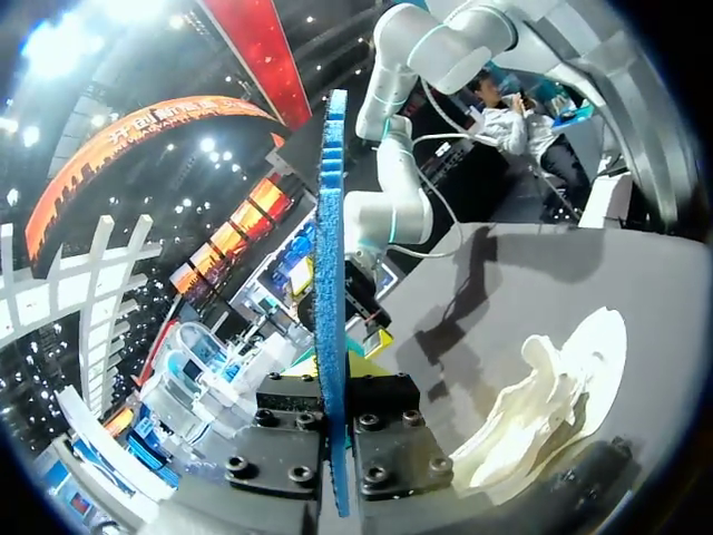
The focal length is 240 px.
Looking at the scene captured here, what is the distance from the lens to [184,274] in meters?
5.78

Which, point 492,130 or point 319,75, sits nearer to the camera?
point 492,130

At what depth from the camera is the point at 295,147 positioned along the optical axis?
2.27m

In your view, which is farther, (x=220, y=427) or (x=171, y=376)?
(x=171, y=376)

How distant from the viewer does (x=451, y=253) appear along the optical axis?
75.5 centimetres

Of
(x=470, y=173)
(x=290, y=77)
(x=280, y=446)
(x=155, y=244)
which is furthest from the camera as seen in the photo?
(x=155, y=244)

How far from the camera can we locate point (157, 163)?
3.46 meters

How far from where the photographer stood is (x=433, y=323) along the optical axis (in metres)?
0.57

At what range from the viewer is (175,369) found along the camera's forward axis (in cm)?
488.8

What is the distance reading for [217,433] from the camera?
419.3cm

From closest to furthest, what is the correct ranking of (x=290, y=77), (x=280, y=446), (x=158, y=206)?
(x=280, y=446)
(x=290, y=77)
(x=158, y=206)

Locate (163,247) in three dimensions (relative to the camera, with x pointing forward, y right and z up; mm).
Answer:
(5290, -5297, 511)

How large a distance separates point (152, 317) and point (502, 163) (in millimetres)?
9602

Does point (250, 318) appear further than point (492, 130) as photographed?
Yes

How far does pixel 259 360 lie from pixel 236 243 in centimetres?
317.4

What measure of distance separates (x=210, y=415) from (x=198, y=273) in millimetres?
4068

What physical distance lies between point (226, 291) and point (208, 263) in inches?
37.72

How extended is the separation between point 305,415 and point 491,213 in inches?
108.06

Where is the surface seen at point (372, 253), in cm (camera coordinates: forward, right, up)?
(44.0, 4.8, 2.3)

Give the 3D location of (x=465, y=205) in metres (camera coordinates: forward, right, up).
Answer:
(2.274, 1.283, 0.652)

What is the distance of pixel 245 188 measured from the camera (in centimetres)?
589.9

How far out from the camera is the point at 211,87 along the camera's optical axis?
10.190ft

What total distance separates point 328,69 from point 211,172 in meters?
3.87
